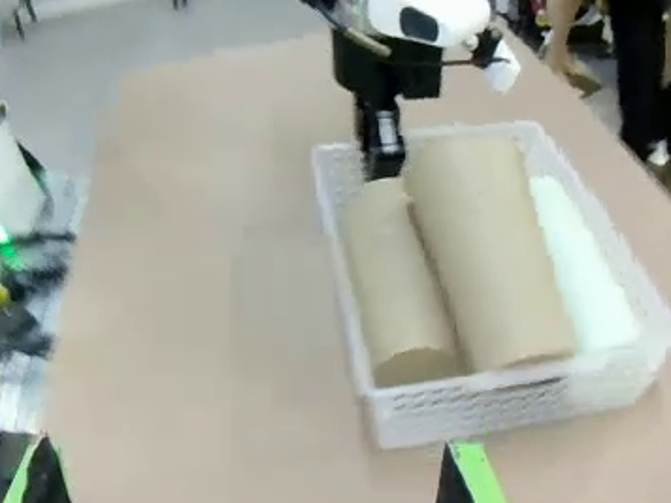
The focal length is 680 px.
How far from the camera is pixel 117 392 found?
49.0cm

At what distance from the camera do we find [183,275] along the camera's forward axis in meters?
0.587

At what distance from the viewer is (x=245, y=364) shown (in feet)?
1.656

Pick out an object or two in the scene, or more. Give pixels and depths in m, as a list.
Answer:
- mint cup (575,266): 0.446 m

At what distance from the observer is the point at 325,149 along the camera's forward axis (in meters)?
0.593

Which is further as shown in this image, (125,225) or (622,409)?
(125,225)

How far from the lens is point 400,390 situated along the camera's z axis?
389 mm

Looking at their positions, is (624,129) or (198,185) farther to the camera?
(624,129)

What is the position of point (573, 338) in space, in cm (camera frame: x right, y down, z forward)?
(14.4, 5.2, 39.4)

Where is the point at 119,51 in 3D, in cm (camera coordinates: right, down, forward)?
(-103.1, -97.6, 310.6)

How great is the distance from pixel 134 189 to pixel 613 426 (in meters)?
0.517

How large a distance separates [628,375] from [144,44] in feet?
10.345

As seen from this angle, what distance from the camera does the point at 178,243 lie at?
0.621 m

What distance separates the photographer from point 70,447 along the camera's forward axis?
1.488 ft

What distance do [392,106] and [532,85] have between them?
343 mm

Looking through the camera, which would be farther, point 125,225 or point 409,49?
point 125,225

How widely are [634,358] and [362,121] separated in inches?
11.08

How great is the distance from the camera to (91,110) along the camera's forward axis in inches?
105.31
